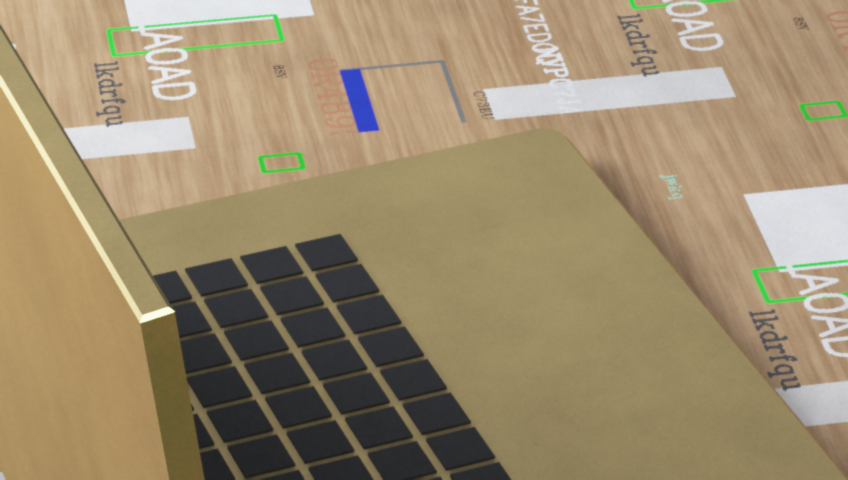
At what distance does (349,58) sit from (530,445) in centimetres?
25.5

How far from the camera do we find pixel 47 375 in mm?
927

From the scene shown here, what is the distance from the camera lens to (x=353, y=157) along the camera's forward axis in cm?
123.0

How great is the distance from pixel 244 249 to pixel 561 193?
0.110 meters

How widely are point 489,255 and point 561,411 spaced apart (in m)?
0.088

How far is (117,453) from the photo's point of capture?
33.73 inches

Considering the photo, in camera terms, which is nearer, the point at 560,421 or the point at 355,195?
the point at 560,421

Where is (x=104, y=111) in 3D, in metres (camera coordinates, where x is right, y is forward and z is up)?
(-0.113, 1.255, 0.045)

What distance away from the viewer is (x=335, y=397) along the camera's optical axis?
1.092 metres

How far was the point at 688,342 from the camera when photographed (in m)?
1.118

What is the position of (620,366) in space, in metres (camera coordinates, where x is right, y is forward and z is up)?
(0.061, 1.107, -0.039)

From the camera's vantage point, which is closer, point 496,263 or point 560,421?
point 560,421

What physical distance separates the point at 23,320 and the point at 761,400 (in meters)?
0.262

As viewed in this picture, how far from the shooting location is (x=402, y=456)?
1.067 metres

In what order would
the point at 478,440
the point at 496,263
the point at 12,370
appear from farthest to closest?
the point at 496,263 → the point at 478,440 → the point at 12,370

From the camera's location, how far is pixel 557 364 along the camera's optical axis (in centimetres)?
110.8

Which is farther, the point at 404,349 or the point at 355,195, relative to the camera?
the point at 355,195

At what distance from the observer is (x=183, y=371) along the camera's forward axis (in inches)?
30.85

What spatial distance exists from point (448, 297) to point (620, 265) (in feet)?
0.193

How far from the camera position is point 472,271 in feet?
3.776

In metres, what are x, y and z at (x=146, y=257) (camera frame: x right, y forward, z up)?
(-0.090, 1.158, -0.006)

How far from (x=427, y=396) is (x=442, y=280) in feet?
0.208

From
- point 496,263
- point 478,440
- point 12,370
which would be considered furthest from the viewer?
point 496,263
